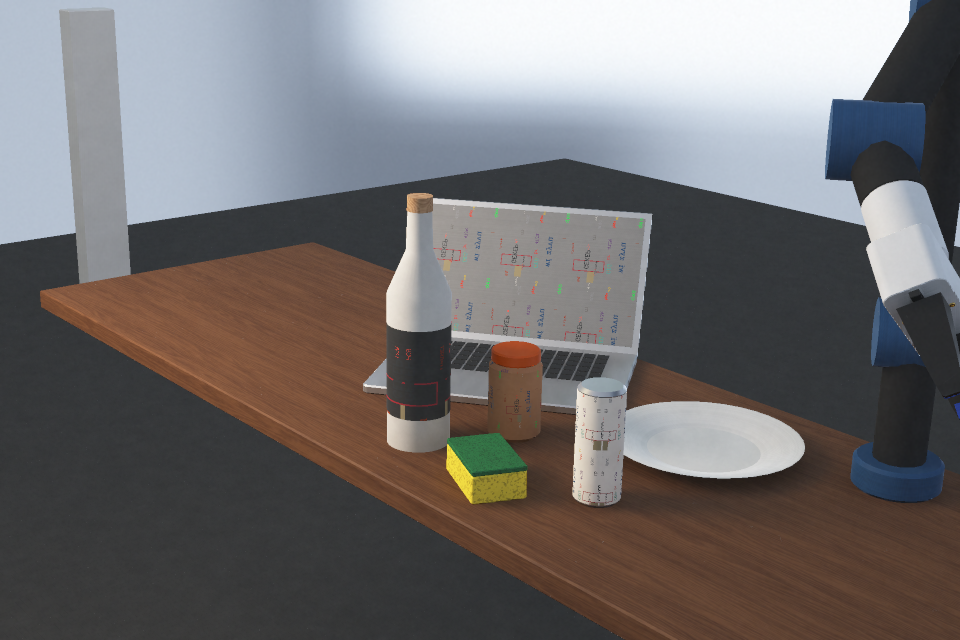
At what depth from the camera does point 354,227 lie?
6.25 metres

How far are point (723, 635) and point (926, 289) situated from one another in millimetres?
356

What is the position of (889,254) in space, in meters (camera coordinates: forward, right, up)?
(1.116, 0.345, 0.055)

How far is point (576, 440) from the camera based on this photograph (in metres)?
1.43

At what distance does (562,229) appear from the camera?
1.93m

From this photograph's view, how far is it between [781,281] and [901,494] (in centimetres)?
415.4

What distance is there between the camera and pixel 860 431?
3972mm

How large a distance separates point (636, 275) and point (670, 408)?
288mm

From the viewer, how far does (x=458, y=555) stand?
3.18 metres

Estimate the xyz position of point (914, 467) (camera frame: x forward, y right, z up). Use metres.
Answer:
(1.467, 0.481, -0.163)

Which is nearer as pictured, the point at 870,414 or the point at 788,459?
the point at 788,459

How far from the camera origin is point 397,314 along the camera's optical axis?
4.992 ft

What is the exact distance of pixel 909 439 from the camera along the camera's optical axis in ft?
4.78

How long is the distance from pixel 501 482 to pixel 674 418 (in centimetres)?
31.8

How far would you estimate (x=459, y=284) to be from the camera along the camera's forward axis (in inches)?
76.71

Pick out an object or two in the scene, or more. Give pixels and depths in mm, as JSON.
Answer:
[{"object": "sponge", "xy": [486, 468], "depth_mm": 1430}, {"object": "plate", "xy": [709, 440], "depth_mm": 1608}]

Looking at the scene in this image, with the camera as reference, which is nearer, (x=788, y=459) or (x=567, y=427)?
(x=788, y=459)
